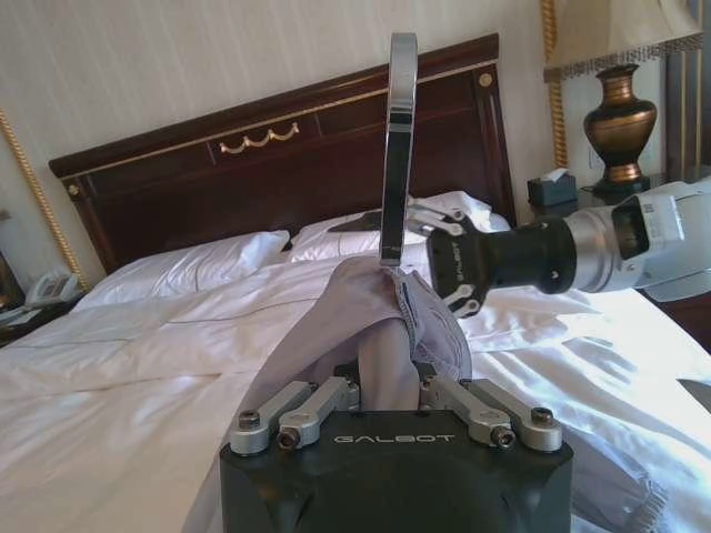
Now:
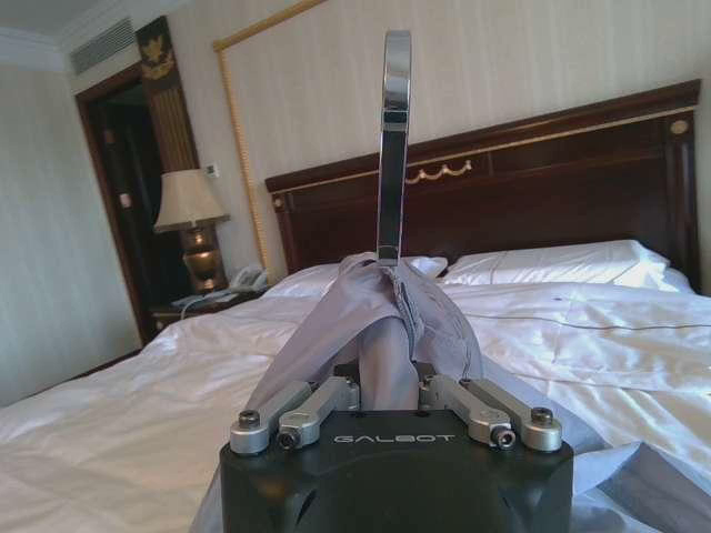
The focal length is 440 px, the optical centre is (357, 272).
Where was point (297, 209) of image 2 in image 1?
[101, 195]
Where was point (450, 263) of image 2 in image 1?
[292, 236]
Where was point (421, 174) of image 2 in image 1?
[246, 142]
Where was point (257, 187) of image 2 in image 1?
[39, 172]
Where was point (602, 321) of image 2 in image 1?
hidden
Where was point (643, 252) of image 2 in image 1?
[472, 202]
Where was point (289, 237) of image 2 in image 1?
[98, 229]
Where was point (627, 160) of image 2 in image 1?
[446, 114]
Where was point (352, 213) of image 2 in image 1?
[173, 193]
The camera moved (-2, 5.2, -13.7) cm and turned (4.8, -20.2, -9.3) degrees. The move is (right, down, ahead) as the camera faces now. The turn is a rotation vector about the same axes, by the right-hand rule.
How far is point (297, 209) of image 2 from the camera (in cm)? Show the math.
Same point in image 1: (101, 195)
Lens distortion: small
Corrected for the turn = (101, 195) rotated by (-4.8, 20.2, 9.3) degrees = (291, 216)
Disparity in y = 216 - 209 = 7 px, too small to triangulate
Estimated depth: about 244.2 cm
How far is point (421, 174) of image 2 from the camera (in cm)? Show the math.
Same point in image 1: (246, 142)
Lens distortion: small
Corrected for the turn = (246, 142) rotated by (-4.8, 20.2, 9.3) degrees = (422, 180)
Disparity in y = 180 - 174 = 6 px, too small to triangulate
Estimated depth: about 203.5 cm
